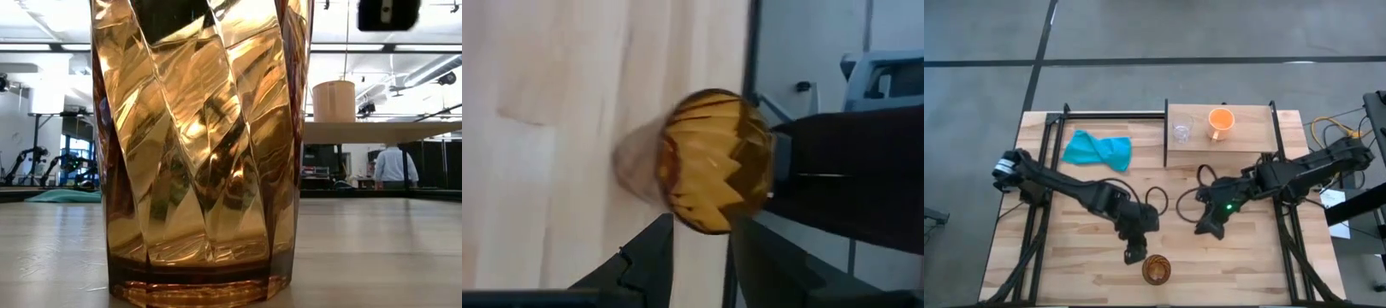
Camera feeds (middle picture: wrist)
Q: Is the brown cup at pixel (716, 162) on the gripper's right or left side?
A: Right.
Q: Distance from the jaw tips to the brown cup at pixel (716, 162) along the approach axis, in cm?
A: Approx. 9 cm.
